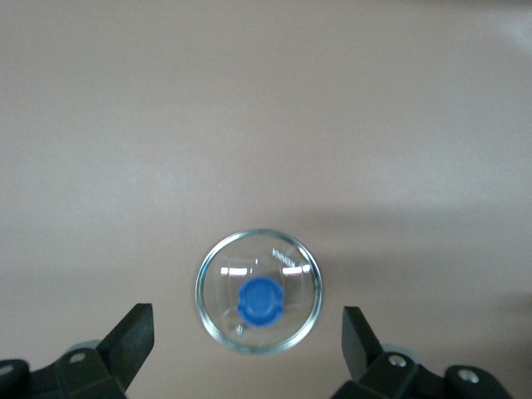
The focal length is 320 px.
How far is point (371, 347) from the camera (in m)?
0.116
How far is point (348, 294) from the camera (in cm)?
44.9
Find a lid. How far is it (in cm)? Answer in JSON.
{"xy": [259, 290], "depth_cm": 38.6}
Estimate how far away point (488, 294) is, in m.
0.459
